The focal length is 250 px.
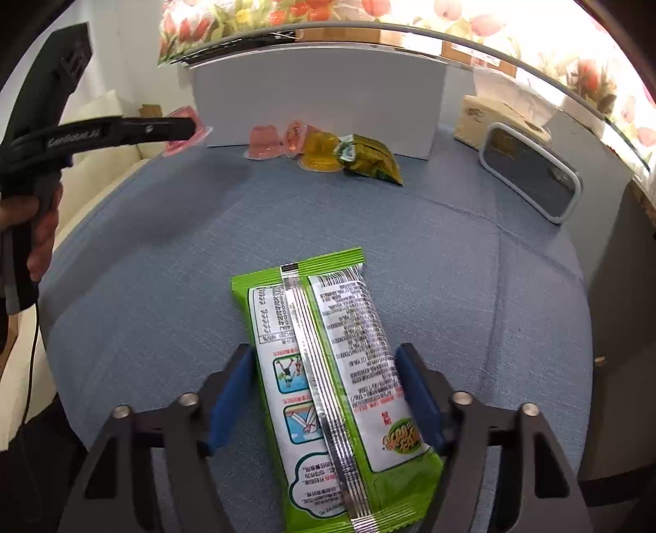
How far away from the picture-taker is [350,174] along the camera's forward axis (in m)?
0.218

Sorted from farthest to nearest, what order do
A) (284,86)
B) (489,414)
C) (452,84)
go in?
(452,84), (284,86), (489,414)

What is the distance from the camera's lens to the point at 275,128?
0.770 feet

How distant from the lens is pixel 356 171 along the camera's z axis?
0.687 ft

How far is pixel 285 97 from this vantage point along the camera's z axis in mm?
213

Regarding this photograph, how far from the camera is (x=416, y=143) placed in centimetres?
23.1

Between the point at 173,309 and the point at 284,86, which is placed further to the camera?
the point at 284,86

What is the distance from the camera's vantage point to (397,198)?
0.197m

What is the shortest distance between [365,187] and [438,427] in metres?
0.189

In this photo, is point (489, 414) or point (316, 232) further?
point (316, 232)

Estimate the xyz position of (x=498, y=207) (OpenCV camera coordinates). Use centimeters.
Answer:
(17.2, -7.4, 19.7)

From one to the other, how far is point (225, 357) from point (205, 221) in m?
0.116

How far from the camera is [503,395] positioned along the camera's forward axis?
0.104 meters

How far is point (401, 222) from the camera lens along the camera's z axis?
0.179 m

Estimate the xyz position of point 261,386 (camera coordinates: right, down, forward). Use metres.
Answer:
(-0.027, 0.045, 0.101)

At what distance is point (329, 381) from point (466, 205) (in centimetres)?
19.5

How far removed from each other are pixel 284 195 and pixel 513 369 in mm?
210

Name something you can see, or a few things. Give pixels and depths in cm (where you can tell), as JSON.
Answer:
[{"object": "tissue box", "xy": [492, 119]}, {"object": "green snack pack", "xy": [328, 389], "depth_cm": 9.6}]
